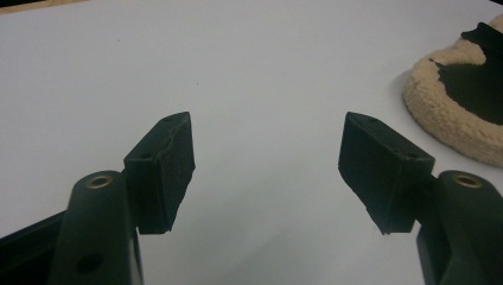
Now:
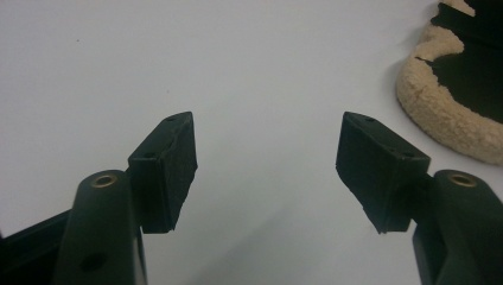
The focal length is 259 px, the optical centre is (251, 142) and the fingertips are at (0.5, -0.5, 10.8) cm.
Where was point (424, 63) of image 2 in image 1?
[433, 64]
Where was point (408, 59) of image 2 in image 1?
[419, 61]
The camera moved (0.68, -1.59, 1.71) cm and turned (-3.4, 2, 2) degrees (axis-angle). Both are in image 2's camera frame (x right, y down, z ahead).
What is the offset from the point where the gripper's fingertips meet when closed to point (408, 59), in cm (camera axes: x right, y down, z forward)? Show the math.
Match in image 1: (419, 61)
Lens distortion: small, but the shift is too small to rely on once the turn is undone
Depth ≈ 23.4 cm
Right of the camera ≈ 14.4 cm
Down from the camera ≈ -7.6 cm
Offset = (right, down, depth) - fingertips = (14.4, -7.6, 23.4) - (0.5, -0.5, 10.8) = (13.9, -7.1, 12.6) cm
Between the fingers? no
